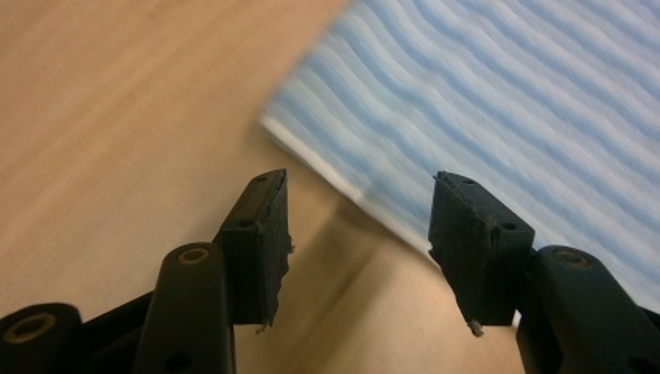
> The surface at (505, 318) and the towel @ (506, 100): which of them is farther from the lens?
The towel @ (506, 100)
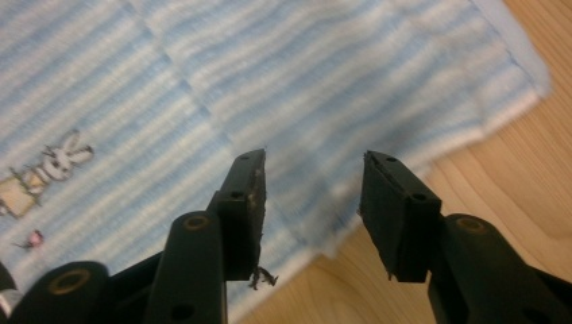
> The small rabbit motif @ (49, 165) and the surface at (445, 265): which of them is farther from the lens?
The small rabbit motif @ (49, 165)
